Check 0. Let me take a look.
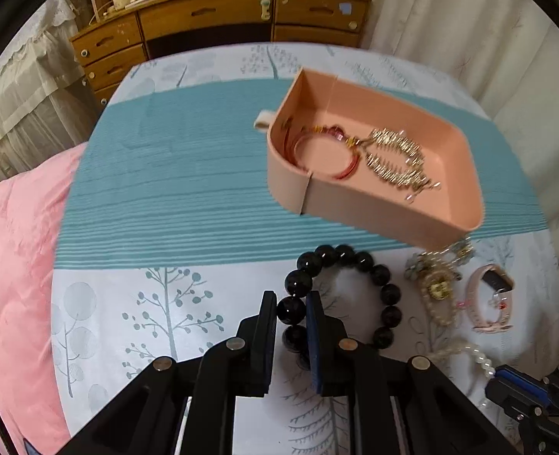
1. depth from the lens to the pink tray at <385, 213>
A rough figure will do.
6 in.
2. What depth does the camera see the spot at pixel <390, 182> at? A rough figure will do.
8 in.
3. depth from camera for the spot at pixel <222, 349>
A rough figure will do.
3 in.
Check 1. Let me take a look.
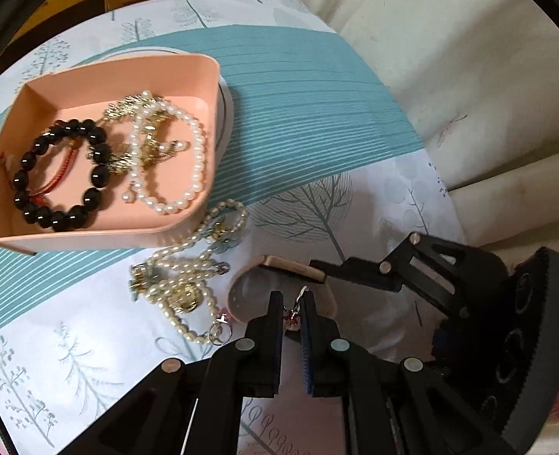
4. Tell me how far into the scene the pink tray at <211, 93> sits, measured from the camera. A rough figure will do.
5 in.
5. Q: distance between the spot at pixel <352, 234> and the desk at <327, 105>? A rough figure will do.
5 in.
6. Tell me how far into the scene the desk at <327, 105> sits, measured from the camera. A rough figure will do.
9 in.
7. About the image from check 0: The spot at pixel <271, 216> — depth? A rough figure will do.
7 in.
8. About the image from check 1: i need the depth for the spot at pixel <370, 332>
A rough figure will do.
7 in.
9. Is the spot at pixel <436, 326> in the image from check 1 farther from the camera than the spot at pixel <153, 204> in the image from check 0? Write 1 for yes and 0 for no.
1
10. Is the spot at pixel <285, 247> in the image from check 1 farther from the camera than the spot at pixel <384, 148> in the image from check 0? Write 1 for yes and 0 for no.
0
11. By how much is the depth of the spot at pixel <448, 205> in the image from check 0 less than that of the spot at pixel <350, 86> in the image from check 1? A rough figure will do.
2 in.
